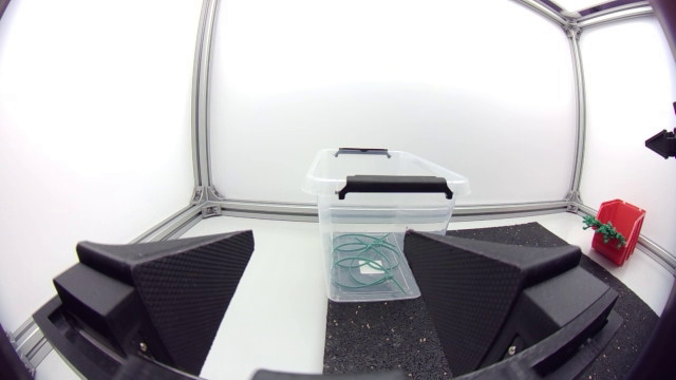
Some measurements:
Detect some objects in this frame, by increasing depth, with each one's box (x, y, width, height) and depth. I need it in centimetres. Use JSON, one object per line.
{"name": "black speckled mat", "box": [323, 223, 335, 157], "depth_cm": 22.6}
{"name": "clear plastic container", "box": [303, 149, 167, 153], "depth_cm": 24.3}
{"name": "green cable", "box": [333, 233, 73, 60], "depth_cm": 26.6}

